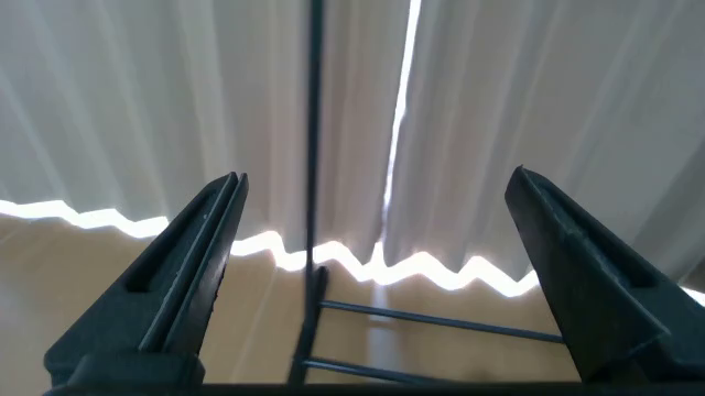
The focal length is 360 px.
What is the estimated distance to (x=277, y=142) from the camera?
87.1 centimetres

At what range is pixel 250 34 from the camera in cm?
73.3

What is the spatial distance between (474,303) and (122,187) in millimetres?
1024

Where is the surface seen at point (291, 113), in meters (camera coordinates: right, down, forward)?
(-0.120, -0.186, 0.800)

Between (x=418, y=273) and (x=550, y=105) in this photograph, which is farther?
(x=418, y=273)

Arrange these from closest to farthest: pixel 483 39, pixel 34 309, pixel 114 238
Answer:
pixel 483 39 < pixel 34 309 < pixel 114 238

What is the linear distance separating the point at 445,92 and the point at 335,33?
256 millimetres

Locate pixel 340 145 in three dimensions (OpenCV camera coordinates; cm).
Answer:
(-1.0, -12.4, 86.7)

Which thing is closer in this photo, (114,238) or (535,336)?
(535,336)

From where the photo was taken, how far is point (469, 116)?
765 millimetres

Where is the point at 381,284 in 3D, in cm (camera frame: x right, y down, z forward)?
(10.0, 24.0, 97.5)

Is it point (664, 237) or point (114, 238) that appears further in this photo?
point (114, 238)

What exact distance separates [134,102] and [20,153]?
18.23 inches

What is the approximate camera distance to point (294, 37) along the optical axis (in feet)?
2.304

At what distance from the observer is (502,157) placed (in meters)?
0.804

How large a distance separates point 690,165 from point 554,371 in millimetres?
528

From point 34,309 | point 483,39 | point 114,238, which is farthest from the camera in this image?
point 114,238

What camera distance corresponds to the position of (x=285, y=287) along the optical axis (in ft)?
3.061

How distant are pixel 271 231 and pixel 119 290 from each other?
3.077ft

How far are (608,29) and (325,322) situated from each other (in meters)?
0.833

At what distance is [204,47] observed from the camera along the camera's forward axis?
767mm

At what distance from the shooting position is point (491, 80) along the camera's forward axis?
2.335 ft

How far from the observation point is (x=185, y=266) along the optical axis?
0.135m
